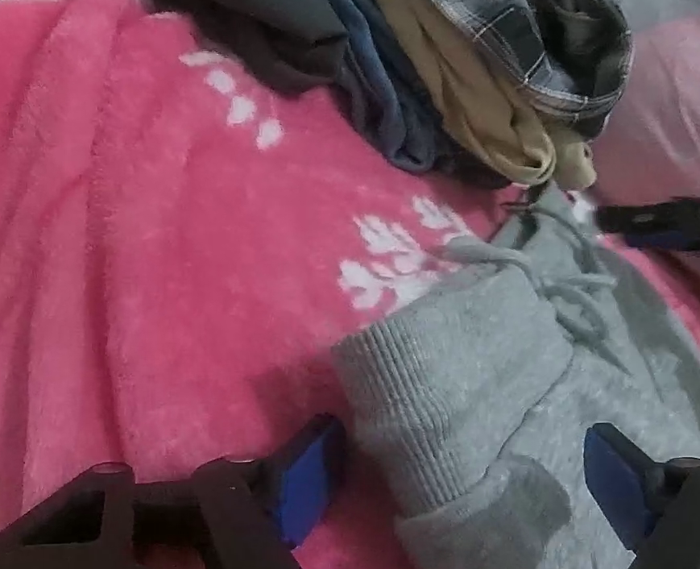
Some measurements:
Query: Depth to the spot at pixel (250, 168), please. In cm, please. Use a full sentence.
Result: The spot at pixel (250, 168) is at a depth of 20.0 cm.
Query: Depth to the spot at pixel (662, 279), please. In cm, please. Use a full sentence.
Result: The spot at pixel (662, 279) is at a depth of 52.3 cm.
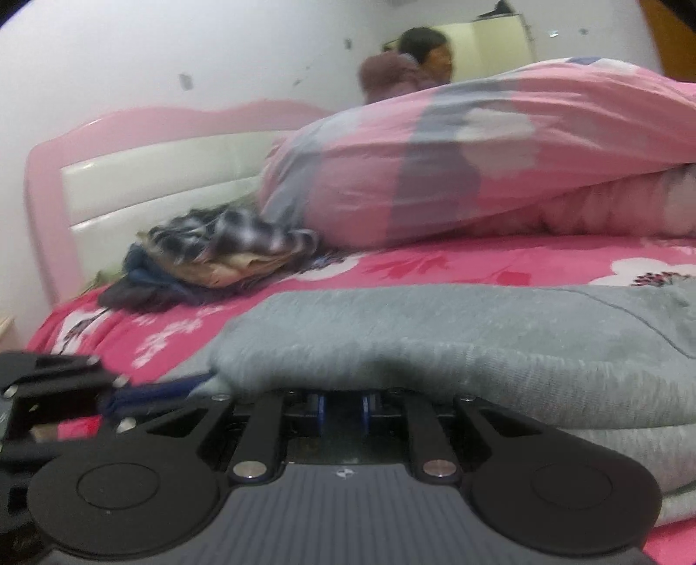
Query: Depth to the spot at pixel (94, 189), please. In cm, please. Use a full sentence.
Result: The spot at pixel (94, 189) is at a depth of 71.6 cm.
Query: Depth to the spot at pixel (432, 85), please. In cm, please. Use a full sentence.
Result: The spot at pixel (432, 85) is at a depth of 83.6 cm.
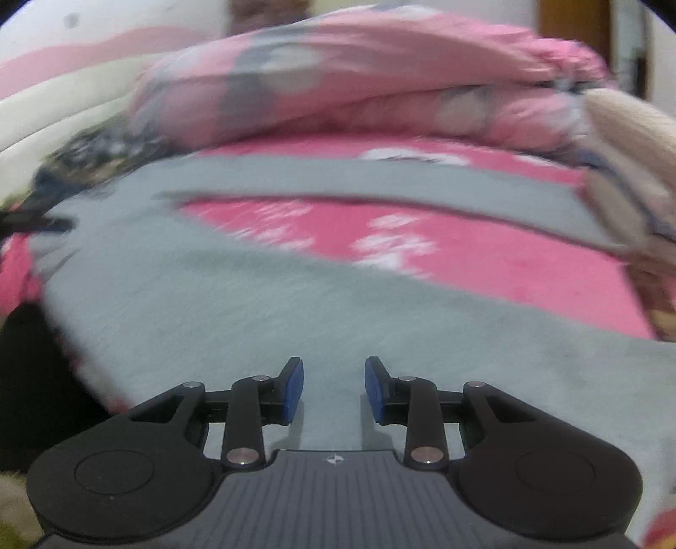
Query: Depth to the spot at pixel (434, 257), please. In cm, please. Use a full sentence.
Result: The spot at pixel (434, 257) is at a depth of 28.2 cm.
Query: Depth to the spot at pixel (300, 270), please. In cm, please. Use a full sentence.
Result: The spot at pixel (300, 270) is at a depth of 26.1 cm.
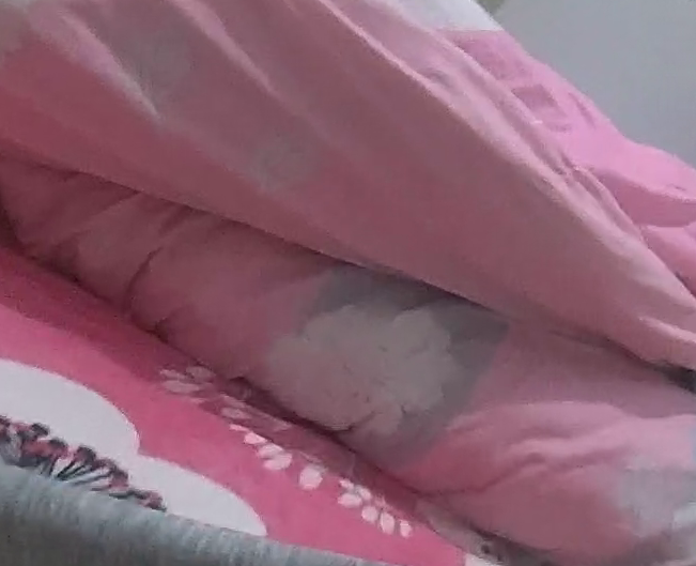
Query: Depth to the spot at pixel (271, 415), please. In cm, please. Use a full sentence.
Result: The spot at pixel (271, 415) is at a depth of 58.3 cm.
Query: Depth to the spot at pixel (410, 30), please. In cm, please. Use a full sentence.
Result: The spot at pixel (410, 30) is at a depth of 48.4 cm.
